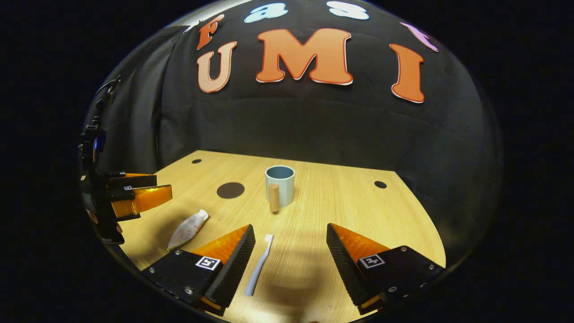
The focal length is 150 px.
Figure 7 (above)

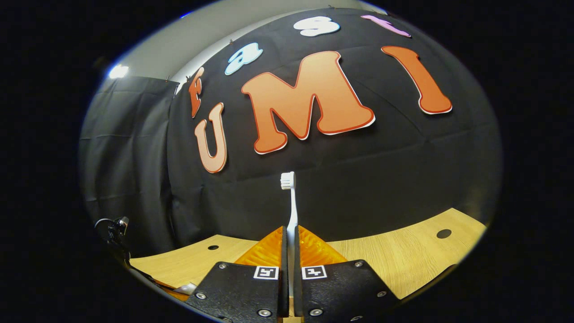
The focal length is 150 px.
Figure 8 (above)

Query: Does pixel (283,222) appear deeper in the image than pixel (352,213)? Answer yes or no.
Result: Yes.
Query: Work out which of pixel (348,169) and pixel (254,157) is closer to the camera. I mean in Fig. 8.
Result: Pixel (348,169) sits closer.
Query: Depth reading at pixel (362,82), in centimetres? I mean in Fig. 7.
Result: Its depth is about 36.4 cm.
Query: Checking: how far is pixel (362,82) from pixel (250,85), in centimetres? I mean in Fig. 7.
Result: That's roughly 41.4 cm.
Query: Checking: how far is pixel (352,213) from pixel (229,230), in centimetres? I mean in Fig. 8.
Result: About 53.5 cm apart.
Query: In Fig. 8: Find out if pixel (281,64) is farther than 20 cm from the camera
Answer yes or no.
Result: Yes.
